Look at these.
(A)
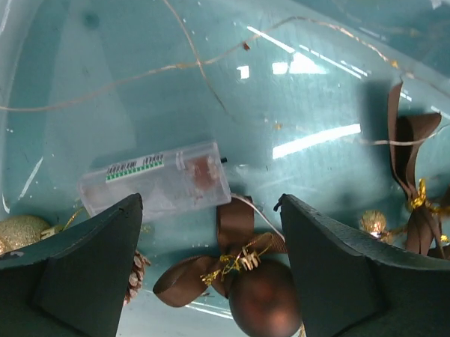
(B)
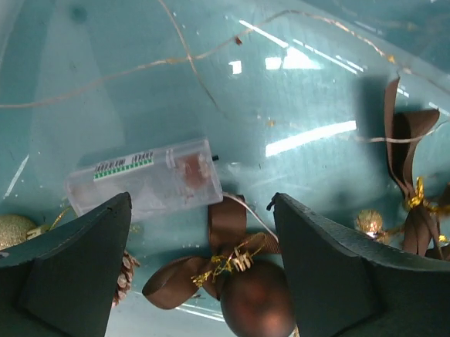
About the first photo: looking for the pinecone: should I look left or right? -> left
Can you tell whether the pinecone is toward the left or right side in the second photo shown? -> left
